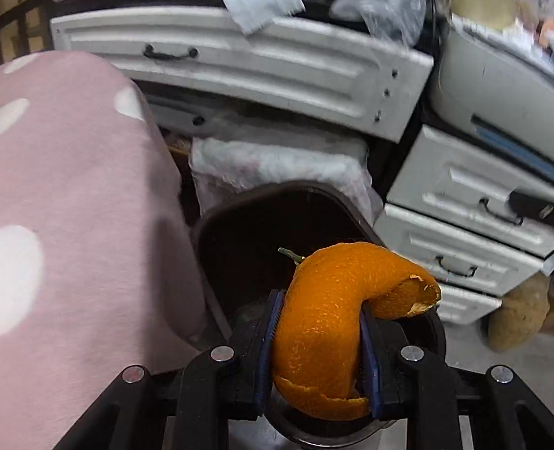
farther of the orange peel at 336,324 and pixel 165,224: Pixel 165,224.
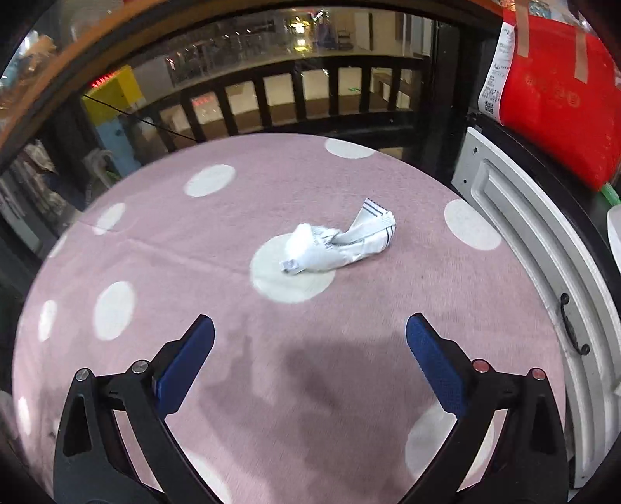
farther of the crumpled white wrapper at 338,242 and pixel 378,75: Pixel 378,75.
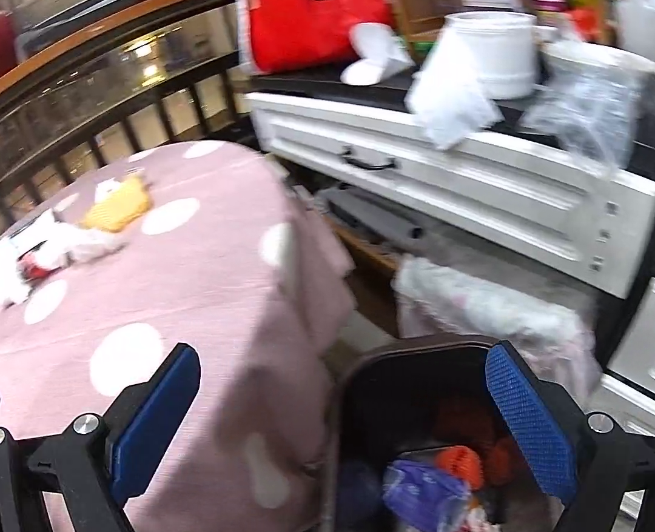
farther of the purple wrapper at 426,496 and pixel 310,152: Pixel 310,152.
